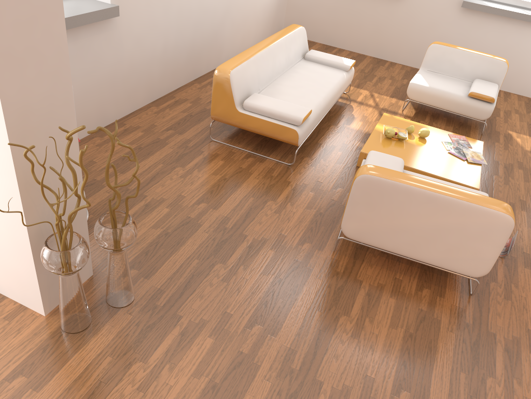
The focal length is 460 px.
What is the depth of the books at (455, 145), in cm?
429.6
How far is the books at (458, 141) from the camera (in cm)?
442.4
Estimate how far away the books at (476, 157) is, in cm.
415.7
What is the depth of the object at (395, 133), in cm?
429.1
